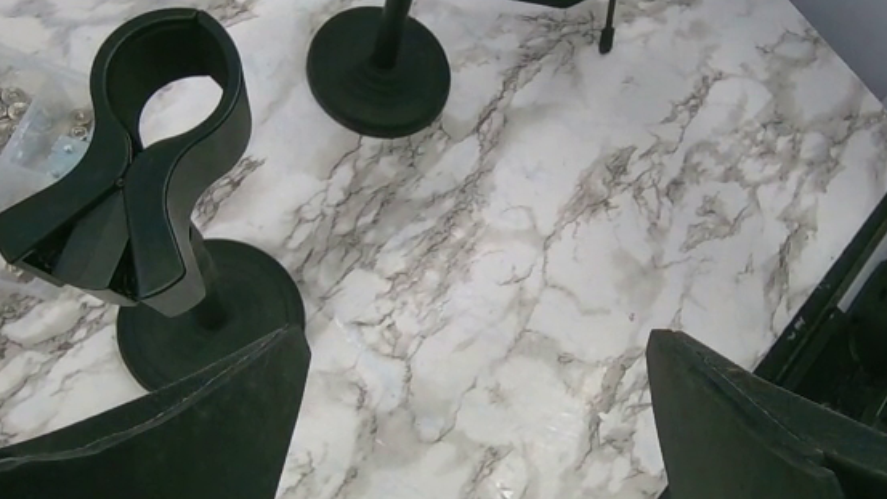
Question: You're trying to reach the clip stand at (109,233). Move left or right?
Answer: I'd say left.

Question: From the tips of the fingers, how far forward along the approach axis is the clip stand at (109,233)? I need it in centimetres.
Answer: Looks like 4.7 cm.

